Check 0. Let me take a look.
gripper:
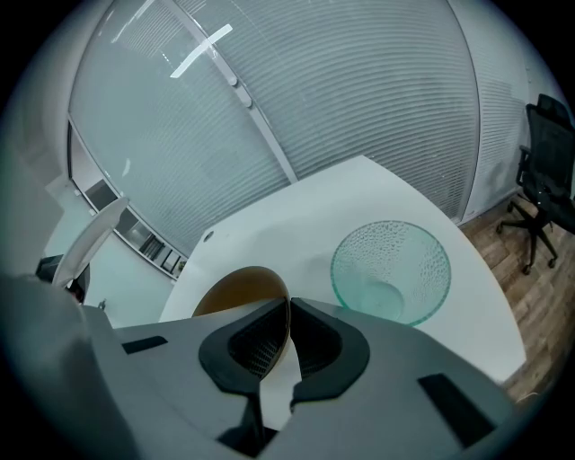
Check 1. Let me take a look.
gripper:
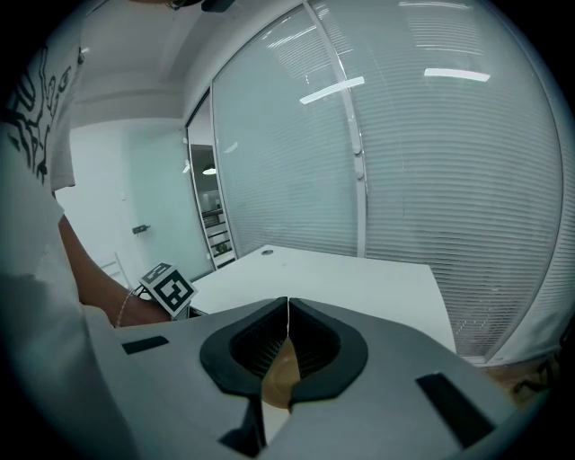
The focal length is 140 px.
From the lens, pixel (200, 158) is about 187.8 cm away.
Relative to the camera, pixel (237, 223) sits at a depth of 115.6 cm.
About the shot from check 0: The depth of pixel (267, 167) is 55.0 cm.
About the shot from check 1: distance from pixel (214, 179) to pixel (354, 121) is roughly 228.9 cm
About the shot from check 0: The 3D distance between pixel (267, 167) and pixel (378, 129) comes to 49.0 cm.
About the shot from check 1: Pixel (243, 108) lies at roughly 75.8 cm from the camera.
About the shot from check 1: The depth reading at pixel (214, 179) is 209.0 cm.
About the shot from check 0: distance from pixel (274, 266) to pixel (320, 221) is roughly 12.9 cm
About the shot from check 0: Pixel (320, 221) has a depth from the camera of 27.5 cm.
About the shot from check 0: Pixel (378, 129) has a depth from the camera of 40.8 cm.
